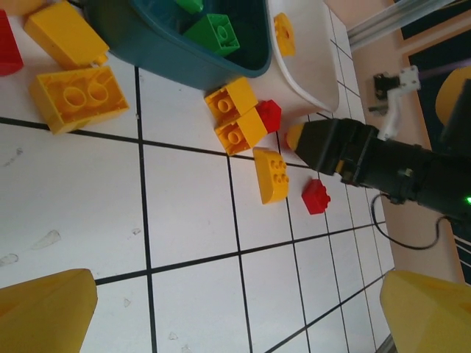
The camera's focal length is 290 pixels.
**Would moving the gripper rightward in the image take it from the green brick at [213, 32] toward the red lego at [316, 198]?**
yes

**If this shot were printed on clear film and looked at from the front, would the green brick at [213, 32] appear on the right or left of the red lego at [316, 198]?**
left

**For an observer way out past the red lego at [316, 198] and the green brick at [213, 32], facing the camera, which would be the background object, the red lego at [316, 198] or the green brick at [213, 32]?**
the green brick

